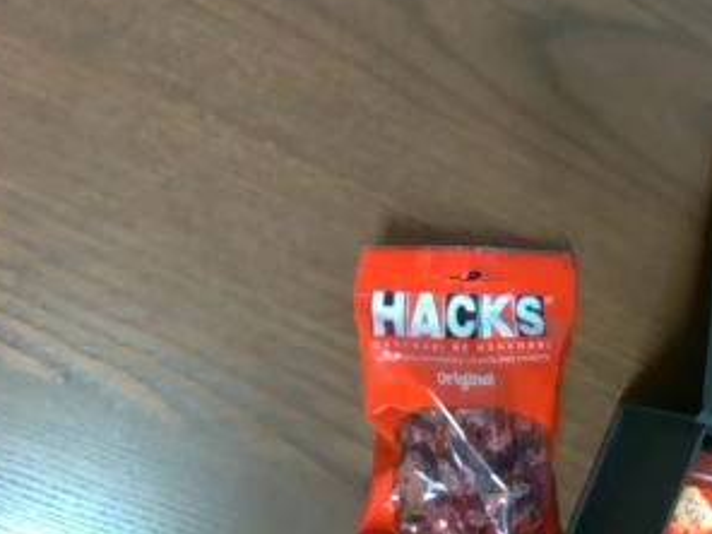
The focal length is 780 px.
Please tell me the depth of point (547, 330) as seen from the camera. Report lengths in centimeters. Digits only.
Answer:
37.9
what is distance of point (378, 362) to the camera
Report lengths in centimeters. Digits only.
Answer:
36.2
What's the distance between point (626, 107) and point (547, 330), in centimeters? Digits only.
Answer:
13.5
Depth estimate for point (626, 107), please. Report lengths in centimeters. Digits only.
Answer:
41.7
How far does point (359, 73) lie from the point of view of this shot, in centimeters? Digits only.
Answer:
40.5
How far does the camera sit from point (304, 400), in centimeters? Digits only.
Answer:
38.9
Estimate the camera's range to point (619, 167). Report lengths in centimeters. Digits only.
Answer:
41.4
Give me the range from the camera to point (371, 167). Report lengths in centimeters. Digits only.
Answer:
40.1
